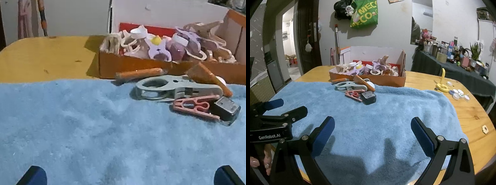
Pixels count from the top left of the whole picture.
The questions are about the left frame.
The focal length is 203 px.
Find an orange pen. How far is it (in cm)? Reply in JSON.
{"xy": [140, 74], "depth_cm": 27.2}
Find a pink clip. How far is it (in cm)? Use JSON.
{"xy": [194, 106], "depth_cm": 25.0}
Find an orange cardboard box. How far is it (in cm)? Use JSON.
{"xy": [168, 66], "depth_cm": 27.6}
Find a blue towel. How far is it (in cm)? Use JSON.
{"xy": [97, 151], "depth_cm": 19.7}
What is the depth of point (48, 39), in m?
0.45
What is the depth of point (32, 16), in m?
1.09
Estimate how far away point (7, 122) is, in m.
0.21
